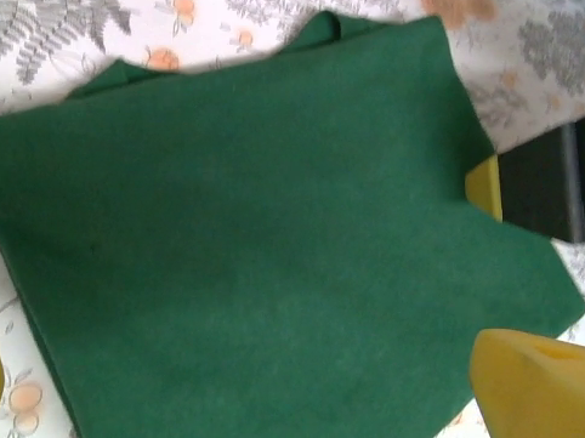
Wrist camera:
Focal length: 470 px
**Question:** Sideways move to line up with the cloth at (246, 255), please.
**Answer:** right 0.8 cm

**Question:** The cloth at (246, 255) — how far ahead of the fingertips along the approach axis?
**Answer:** about 13.1 cm

